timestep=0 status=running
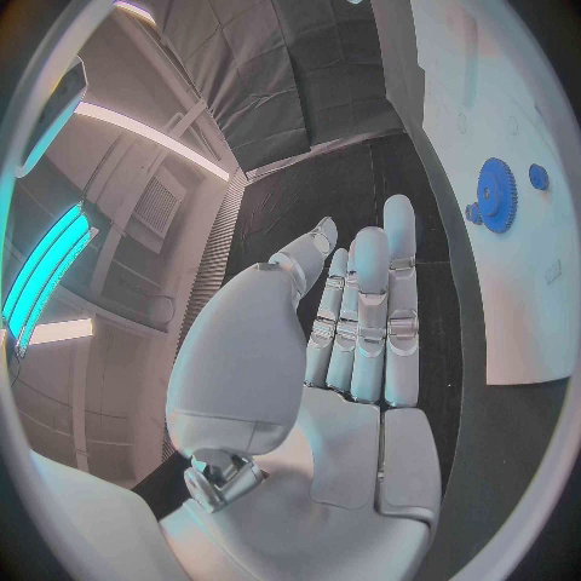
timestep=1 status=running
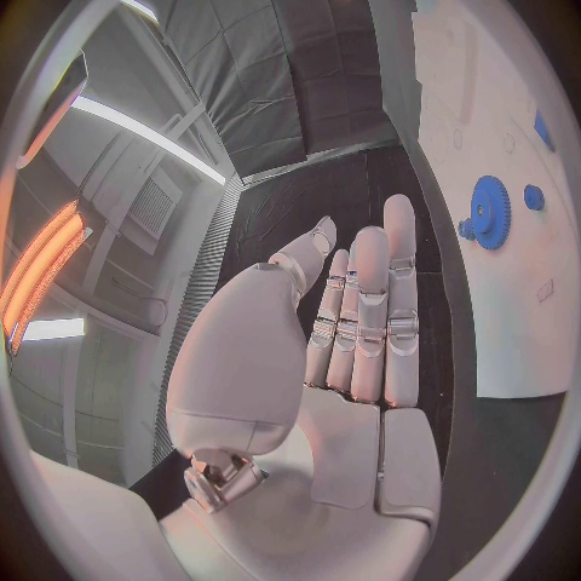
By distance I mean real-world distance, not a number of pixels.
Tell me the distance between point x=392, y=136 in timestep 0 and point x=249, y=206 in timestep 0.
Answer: 1185 mm
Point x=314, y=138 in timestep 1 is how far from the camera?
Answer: 1010 mm
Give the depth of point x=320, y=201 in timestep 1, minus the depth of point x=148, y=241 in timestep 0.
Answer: -413 mm
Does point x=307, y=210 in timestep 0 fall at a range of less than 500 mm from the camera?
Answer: no
